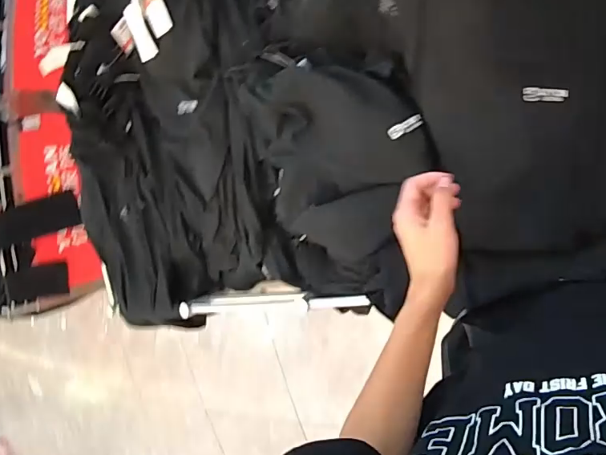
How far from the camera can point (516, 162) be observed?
1.811 feet

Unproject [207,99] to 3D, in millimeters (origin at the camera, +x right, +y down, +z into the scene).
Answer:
(-173, -210, 823)

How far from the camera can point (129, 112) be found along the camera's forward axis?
941 millimetres

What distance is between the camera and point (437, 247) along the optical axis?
47.5 cm

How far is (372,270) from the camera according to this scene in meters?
0.693

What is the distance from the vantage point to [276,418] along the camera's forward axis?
1.980m

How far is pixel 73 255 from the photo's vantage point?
1.637 meters

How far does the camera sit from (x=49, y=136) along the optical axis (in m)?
1.680

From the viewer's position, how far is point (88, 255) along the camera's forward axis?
1682mm

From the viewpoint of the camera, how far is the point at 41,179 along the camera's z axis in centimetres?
164.8
